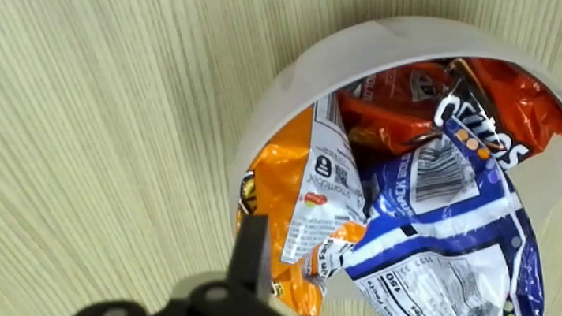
Camera-to-spot at (440,225) range (centimetres)? Answer in a sentence.
I'd say 26.6 cm.
Point to an orange bag. If it isn't there, say 'can't see it'.
(284,195)
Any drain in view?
no
Report the depth value at the pale bowl located at (359,53). Report lengths in centimetres. Tell me briefly. If it isn't there, say 'can't see it'.
Roughly 25.4 cm.
